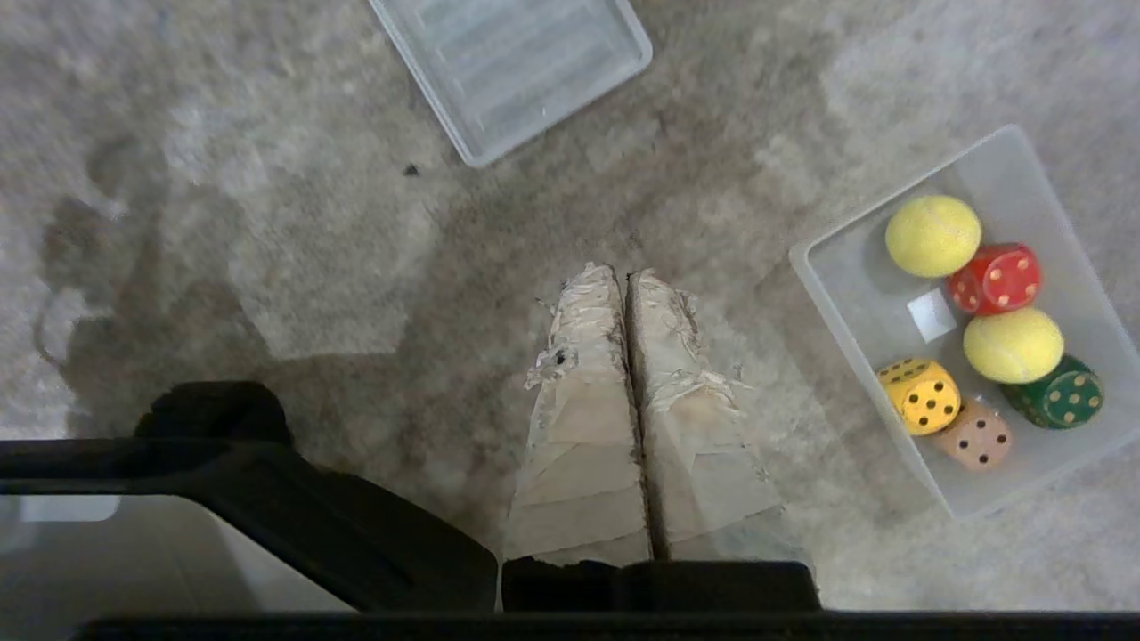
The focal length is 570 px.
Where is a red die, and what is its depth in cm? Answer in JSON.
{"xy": [997, 278], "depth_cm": 43.5}
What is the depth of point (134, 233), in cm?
51.3
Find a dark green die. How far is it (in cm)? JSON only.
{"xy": [1058, 393], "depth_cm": 44.4}
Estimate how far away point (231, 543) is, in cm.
29.2
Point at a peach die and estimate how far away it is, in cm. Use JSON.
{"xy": [977, 437], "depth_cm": 45.5}
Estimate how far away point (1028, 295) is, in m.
0.436
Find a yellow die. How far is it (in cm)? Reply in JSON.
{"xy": [921, 395], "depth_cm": 45.1}
